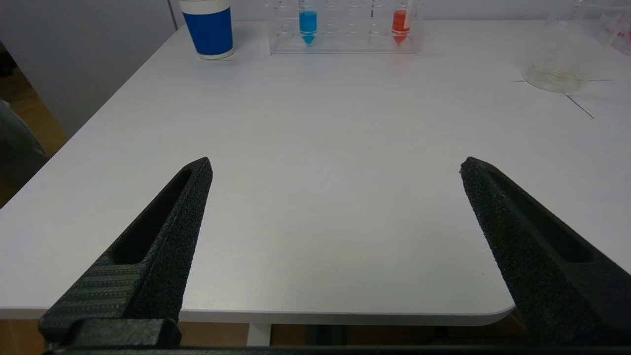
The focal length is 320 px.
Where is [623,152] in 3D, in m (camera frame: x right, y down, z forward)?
(0.322, -0.023, 0.326)

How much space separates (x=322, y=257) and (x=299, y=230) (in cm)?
3.2

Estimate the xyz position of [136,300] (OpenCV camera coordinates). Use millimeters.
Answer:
(-38, 27, 67)

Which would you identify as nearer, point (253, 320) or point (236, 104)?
point (253, 320)

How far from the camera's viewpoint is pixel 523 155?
1.074 feet

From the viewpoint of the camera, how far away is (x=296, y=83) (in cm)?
45.4

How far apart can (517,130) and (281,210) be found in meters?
0.285

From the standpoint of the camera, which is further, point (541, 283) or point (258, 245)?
point (258, 245)

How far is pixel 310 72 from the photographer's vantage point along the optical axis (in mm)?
477

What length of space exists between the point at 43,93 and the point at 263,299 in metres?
0.972

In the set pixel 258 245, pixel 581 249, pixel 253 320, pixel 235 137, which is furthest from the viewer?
pixel 235 137

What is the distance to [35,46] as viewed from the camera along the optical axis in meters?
0.740

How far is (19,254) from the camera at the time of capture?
0.253 m

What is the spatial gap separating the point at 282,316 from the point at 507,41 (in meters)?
0.602

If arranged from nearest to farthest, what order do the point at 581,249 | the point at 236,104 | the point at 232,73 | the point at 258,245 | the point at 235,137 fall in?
the point at 581,249, the point at 258,245, the point at 235,137, the point at 236,104, the point at 232,73

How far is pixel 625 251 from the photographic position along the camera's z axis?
0.242 metres

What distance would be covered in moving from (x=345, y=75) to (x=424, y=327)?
13.92 inches

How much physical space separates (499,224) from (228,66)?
488 millimetres

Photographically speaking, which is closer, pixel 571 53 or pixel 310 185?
pixel 310 185

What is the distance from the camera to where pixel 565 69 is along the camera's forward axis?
42.0 centimetres

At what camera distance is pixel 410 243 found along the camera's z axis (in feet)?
0.827

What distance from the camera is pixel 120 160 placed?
0.336 m

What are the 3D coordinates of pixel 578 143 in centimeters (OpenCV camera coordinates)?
(28.7, -3.4, 33.9)
